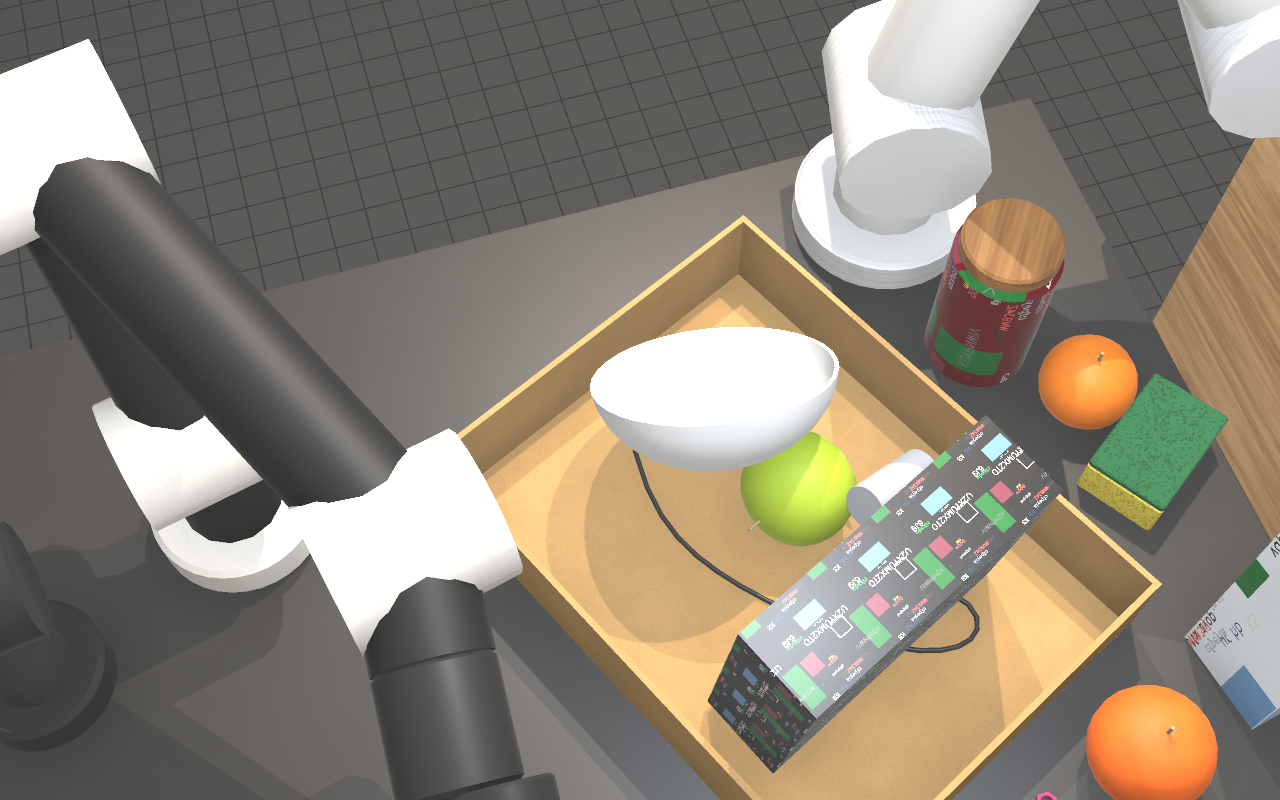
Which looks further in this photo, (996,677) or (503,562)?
(996,677)

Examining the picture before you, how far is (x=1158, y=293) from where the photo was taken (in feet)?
7.284

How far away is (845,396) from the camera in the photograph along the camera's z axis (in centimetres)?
116.2

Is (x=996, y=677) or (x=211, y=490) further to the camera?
(x=996, y=677)

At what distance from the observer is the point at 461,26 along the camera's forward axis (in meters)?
2.466

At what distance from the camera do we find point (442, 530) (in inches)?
32.05

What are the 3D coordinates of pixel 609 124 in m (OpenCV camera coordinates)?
(-0.047, -0.427, 2.371)

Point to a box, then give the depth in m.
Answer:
(878, 592), 0.901 m

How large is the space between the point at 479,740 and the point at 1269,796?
55.8 cm

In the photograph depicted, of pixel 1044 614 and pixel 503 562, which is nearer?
pixel 503 562

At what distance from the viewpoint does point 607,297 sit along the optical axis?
1209 millimetres

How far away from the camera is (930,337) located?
116.0 cm

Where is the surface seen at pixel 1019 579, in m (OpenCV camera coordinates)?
(0.271, 0.128, 1.091)

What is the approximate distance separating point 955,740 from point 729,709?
16.0 cm

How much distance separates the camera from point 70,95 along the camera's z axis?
83.8cm

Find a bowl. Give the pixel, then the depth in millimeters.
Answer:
[716, 393], 1115 millimeters

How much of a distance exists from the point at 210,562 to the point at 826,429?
456mm

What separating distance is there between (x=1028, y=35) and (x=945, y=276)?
149.7 centimetres

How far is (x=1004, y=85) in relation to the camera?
2.403 metres
